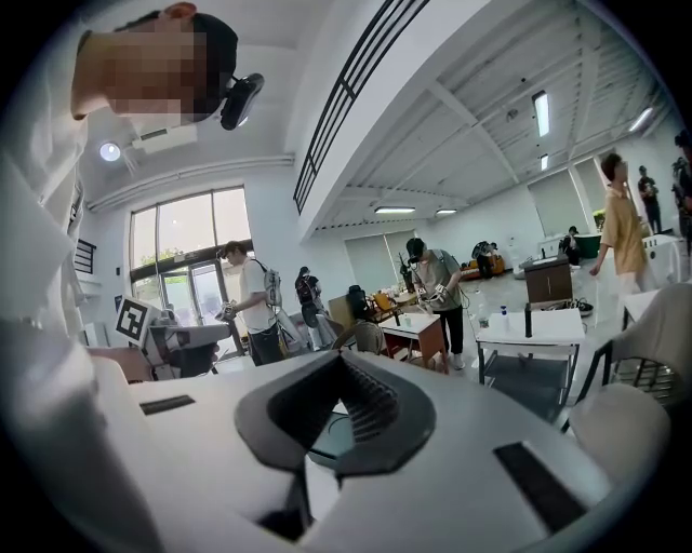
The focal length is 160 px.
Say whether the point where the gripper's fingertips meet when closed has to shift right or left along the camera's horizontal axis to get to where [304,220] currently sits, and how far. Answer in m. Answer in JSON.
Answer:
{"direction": "left", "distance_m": 0.880}

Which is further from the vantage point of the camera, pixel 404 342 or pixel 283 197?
pixel 283 197

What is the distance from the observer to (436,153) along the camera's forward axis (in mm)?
2070

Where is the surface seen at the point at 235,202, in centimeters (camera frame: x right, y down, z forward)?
(-299.5, -195.4, 388.0)

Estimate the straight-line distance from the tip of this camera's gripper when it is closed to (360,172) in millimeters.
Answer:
2881

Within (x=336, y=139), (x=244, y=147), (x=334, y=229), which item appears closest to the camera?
(x=336, y=139)

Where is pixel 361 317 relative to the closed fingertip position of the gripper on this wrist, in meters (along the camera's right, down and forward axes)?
(0.542, 1.203, 4.371)

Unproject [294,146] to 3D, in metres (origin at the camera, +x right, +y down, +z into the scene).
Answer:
(-1.192, -3.143, 3.389)

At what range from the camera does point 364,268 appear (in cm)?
518.0

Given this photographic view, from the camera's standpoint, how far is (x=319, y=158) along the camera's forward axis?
2.531 m

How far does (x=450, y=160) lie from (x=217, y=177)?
537.6 centimetres

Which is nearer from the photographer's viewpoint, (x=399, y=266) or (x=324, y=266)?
(x=324, y=266)

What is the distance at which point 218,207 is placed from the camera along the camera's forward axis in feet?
12.040

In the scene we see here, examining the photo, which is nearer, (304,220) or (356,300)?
(304,220)

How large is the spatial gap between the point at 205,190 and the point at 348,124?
4.399m

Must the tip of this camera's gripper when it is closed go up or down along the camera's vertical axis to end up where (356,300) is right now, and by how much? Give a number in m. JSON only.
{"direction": "down", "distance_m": 0.759}

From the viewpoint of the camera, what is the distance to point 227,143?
2.531 meters

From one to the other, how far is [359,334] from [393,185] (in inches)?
118.05

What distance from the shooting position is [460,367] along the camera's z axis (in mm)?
1614

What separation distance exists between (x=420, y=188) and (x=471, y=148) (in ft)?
4.984

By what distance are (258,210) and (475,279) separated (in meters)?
7.510

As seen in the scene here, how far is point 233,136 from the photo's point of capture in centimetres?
244.0

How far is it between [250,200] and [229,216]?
0.736m

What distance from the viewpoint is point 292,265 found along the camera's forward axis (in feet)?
13.342

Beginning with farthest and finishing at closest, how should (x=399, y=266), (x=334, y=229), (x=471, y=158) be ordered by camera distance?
(x=399, y=266) > (x=334, y=229) > (x=471, y=158)

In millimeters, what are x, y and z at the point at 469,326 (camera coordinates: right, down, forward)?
(2343, 1004, 2485)

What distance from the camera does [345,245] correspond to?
4969mm
